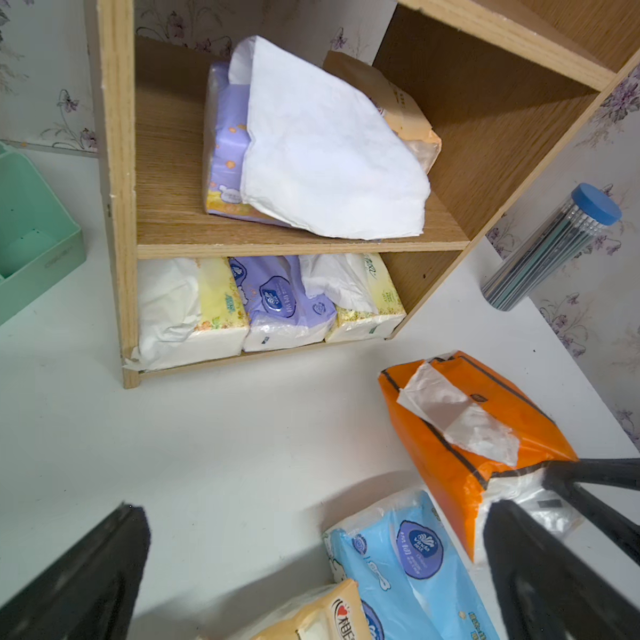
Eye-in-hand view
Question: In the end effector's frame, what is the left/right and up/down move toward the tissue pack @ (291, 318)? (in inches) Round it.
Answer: left: 1 in; down: 3 in

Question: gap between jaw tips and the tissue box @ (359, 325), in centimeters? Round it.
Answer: ~30 cm

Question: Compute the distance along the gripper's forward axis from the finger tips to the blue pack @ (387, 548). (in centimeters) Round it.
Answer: ~12 cm

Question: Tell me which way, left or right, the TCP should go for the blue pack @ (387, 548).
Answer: right

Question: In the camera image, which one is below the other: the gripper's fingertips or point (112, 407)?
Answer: the gripper's fingertips

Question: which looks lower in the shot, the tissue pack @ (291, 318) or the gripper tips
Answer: the gripper tips

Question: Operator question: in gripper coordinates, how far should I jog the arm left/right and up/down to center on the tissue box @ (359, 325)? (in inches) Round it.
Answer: right: 2 in; down: 4 in

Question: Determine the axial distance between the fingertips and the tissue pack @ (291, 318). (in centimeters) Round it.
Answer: ~25 cm

